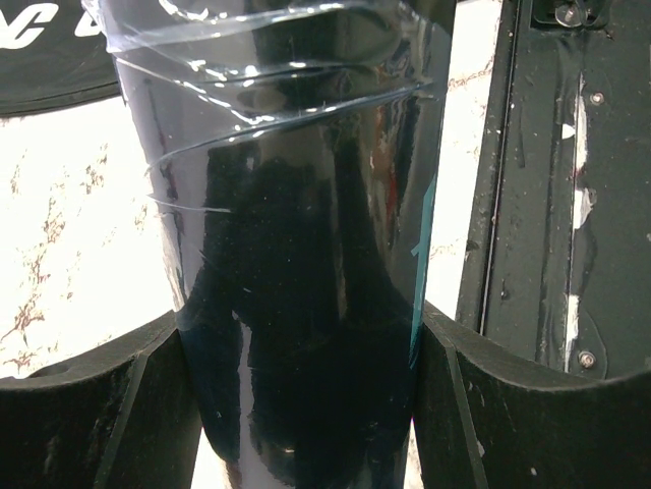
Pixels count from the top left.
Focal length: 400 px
What's the z-distance of pixel [195, 267] from the camera? 0.084 meters
Let me check the distance from pixel [353, 294] to pixel [190, 363]. 0.049 meters
Straight-line distance, pixel [195, 267] to pixel [404, 60]? 0.057 meters
